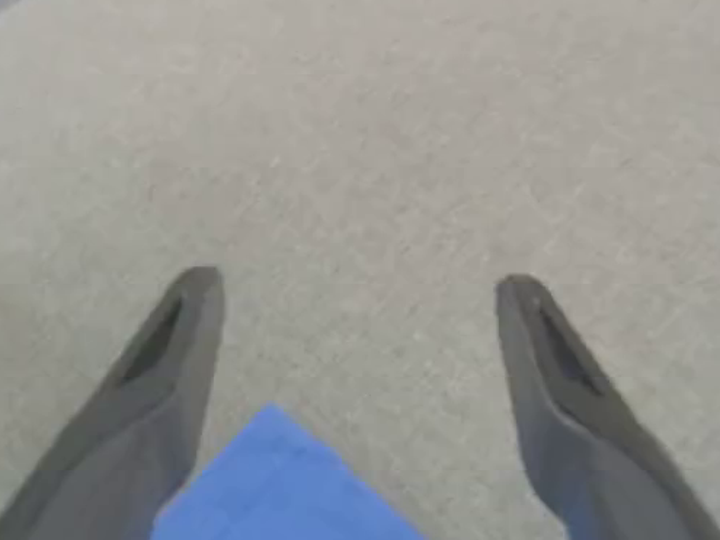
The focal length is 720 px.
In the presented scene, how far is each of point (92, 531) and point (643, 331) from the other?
20.7 centimetres

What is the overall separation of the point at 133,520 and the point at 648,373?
0.632 feet

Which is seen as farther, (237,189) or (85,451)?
(237,189)

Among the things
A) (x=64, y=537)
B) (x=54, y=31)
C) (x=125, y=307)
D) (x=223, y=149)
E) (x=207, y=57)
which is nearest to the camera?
(x=64, y=537)

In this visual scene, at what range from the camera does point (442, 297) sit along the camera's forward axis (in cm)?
26.0

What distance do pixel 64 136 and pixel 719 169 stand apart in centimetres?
30.6

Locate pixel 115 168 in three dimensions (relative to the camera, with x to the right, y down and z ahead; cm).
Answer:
(-11.8, -4.9, 34.0)

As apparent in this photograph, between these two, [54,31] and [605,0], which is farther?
[54,31]

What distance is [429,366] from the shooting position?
246mm

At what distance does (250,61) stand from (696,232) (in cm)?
22.9

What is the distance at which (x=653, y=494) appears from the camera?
0.250ft

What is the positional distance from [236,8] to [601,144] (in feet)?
0.756

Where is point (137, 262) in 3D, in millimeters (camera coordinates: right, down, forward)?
(-94, -3, 300)

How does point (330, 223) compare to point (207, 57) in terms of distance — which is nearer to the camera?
point (330, 223)

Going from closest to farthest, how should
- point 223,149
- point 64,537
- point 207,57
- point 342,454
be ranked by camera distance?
point 64,537
point 342,454
point 223,149
point 207,57

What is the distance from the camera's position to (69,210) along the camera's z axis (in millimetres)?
329

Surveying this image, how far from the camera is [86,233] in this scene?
1.044 feet

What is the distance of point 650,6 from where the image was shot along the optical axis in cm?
34.5

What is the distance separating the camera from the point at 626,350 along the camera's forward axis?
237 millimetres

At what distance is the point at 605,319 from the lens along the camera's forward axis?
0.801ft

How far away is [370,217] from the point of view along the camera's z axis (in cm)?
28.8

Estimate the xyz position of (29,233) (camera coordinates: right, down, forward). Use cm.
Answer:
(-15.3, -1.7, 32.8)

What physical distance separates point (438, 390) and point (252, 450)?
0.214ft
